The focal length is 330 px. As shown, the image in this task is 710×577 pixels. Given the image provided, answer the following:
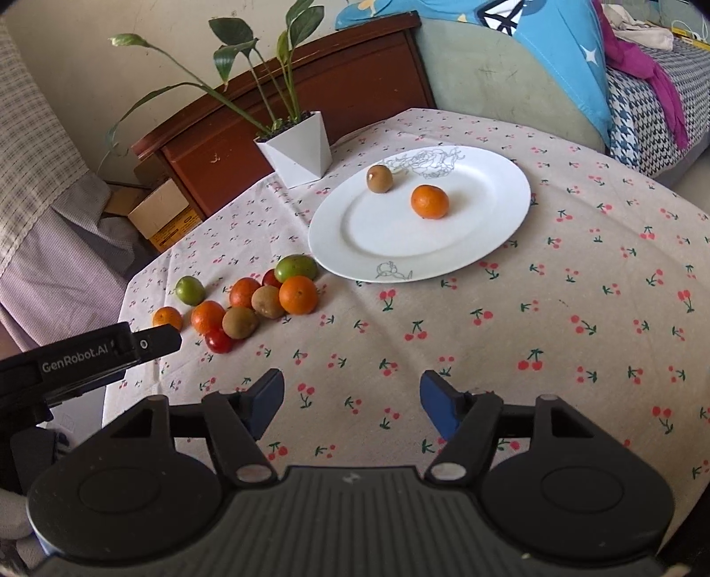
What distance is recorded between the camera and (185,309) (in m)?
0.328

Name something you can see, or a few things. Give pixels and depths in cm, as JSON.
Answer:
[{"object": "brown fruit", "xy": [380, 178], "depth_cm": 30.7}, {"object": "white plate", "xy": [337, 231], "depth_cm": 29.9}, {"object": "green plant", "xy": [299, 148], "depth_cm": 39.2}]

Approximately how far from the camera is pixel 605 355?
145mm

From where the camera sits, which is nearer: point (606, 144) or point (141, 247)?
point (606, 144)

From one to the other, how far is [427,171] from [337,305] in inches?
7.05

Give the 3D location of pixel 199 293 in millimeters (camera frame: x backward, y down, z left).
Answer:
(-319, -6, 156)

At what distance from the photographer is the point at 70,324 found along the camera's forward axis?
0.465 meters

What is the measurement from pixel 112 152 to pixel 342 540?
0.968 meters

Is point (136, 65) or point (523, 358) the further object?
point (136, 65)

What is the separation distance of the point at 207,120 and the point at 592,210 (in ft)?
1.569

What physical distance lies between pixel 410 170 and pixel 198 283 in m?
0.254

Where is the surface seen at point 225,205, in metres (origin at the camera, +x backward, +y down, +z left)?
(-0.487, -0.149, 0.198)

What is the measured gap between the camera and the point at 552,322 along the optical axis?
6.80 inches

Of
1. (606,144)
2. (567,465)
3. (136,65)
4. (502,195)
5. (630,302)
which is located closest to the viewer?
(567,465)

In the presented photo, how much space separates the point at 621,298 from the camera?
6.24 inches

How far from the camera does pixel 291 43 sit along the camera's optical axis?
338mm

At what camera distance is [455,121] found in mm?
399

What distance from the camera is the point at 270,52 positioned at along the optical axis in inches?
25.90
